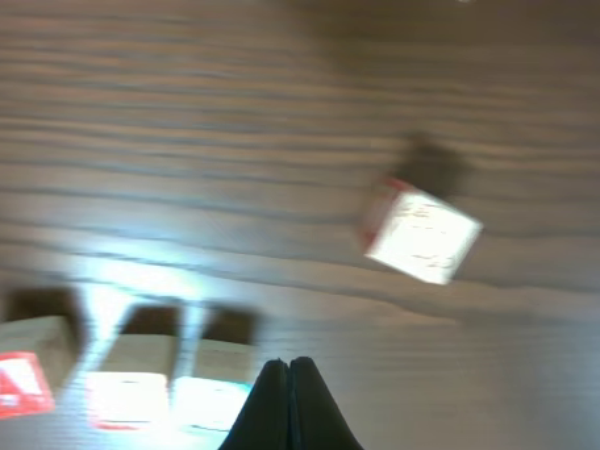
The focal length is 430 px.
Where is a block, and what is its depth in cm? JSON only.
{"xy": [16, 366], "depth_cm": 17.3}
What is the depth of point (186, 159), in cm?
18.4
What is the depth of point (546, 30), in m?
0.177
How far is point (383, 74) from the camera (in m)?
0.178
